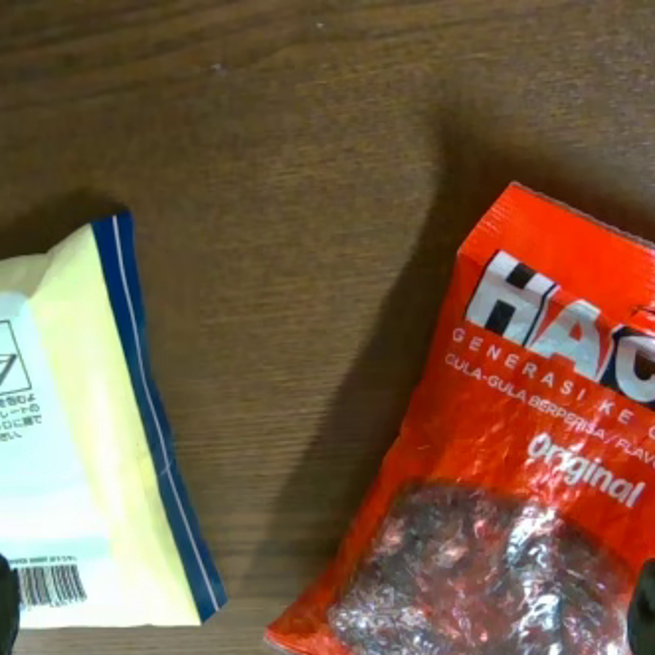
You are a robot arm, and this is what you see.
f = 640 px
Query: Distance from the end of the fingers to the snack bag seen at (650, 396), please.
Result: About 4.1 in
